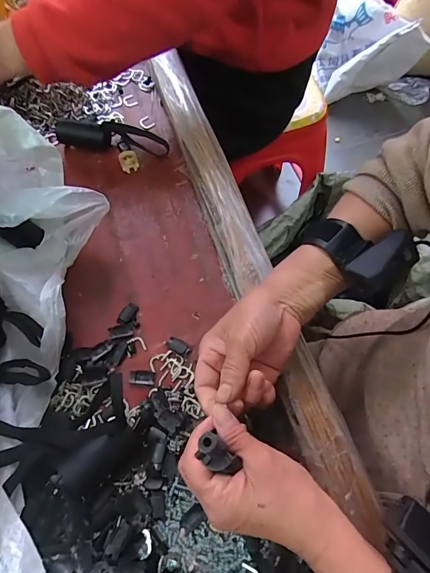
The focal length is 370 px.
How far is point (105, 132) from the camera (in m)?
0.452
